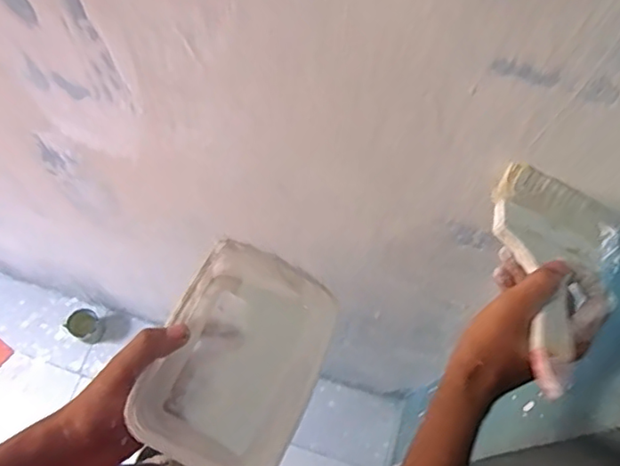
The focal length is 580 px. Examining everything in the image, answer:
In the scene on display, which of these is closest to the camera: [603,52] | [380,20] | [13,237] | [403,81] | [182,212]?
[603,52]

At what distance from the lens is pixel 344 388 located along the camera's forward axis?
56.58 inches

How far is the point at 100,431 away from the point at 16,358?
123.7 centimetres

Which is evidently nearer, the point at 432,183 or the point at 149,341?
the point at 149,341

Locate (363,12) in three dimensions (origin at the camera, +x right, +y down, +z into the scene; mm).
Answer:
(36, -147, 411)

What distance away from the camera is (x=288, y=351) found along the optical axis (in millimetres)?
473

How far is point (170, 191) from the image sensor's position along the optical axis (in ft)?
2.638

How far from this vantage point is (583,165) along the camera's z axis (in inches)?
18.50

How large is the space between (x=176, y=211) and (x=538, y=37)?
22.86 inches

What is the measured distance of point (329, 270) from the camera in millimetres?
781

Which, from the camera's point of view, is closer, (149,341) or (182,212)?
(149,341)

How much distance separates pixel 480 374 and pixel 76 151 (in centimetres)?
57.3

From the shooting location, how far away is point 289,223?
28.35 inches

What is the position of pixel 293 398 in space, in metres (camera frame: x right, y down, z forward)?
(-0.013, 0.131, 0.451)

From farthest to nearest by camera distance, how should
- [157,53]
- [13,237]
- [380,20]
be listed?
[13,237], [157,53], [380,20]

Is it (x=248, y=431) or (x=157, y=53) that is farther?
(x=157, y=53)

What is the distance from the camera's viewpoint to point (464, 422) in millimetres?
430

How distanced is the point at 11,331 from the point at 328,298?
4.333 ft

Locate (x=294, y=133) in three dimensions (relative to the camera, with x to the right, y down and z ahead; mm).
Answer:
(-14, -91, 556)

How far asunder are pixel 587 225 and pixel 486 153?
0.109 m

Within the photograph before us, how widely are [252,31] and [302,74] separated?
0.053 meters

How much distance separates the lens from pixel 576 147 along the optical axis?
45.6 cm

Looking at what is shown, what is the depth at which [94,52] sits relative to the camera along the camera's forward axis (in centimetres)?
53.5
